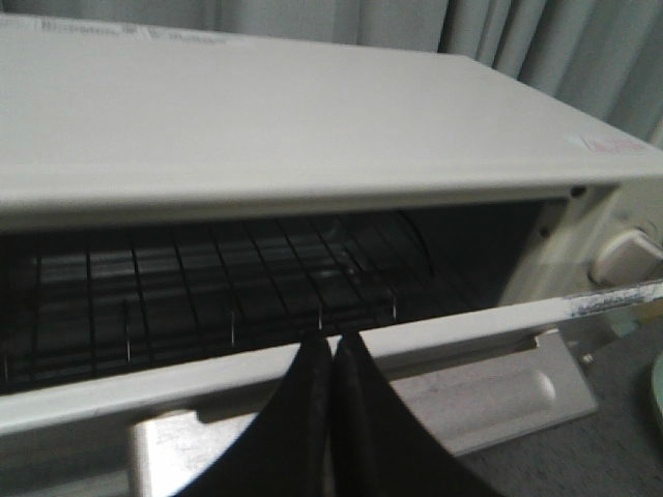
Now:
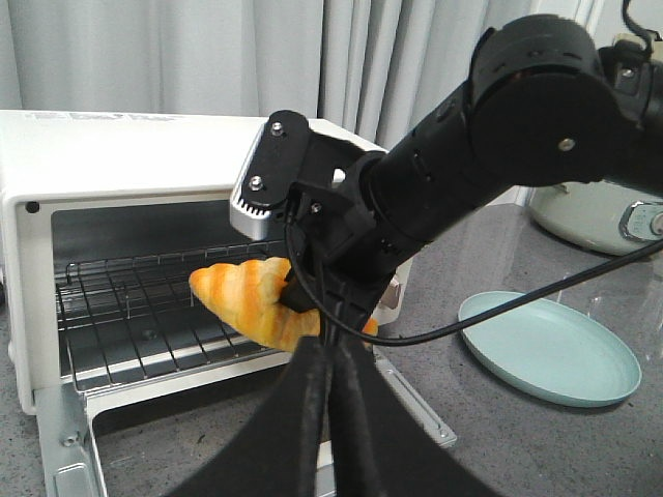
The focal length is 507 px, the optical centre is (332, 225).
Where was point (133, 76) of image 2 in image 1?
out of view
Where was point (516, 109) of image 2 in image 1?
out of view
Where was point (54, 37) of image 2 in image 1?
out of view
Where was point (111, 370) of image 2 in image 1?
out of view
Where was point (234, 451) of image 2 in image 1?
on the gripper
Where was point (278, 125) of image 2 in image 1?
out of view
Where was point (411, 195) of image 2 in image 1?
out of view
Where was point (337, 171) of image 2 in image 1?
out of view
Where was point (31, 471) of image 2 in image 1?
out of view
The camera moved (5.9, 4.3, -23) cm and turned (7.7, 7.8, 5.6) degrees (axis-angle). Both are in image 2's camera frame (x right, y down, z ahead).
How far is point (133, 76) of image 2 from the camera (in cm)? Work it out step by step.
Same point in image 1: out of view, so can't triangulate
Depth: about 61.4 cm
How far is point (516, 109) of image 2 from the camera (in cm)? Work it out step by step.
Same point in image 1: out of view, so can't triangulate
Depth: about 20.6 cm
